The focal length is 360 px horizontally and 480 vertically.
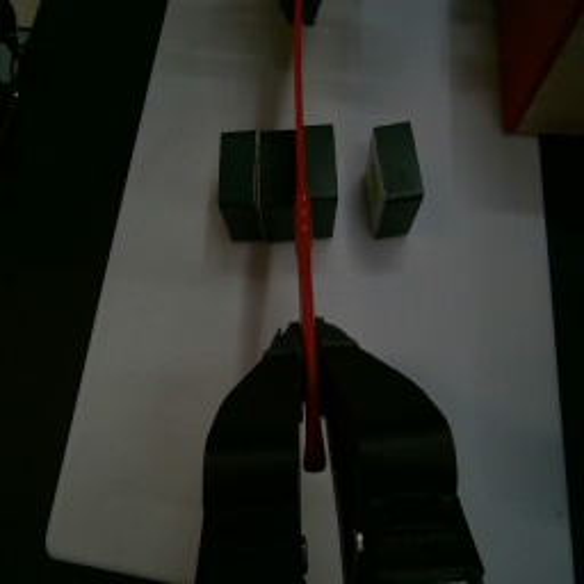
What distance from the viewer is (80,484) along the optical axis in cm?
19.4

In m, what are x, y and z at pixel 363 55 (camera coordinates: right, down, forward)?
(0.049, -0.126, 0.252)

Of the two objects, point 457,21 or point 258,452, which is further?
point 457,21

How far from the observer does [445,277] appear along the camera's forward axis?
212mm

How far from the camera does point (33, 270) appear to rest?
22.6 centimetres

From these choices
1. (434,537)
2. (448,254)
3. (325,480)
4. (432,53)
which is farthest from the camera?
(432,53)

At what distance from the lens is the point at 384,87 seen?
24.5cm

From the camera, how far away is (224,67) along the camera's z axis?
25.6cm

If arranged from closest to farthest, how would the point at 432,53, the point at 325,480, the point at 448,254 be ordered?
the point at 325,480
the point at 448,254
the point at 432,53

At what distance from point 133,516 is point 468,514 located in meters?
0.176

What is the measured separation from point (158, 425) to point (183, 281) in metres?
0.065

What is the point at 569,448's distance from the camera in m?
0.187

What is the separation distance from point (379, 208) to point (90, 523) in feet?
0.666

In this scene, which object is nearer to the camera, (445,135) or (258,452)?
(258,452)

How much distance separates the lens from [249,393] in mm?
88

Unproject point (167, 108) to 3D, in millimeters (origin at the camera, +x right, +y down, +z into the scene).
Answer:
(-89, -98, 250)

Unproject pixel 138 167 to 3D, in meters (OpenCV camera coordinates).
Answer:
(-0.106, -0.064, 0.240)

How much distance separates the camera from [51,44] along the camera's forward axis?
270 mm

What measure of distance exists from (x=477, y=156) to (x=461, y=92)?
1.51 inches

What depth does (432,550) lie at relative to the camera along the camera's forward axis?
0.065m

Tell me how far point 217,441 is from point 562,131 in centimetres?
25.9

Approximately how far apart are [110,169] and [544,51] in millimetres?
267
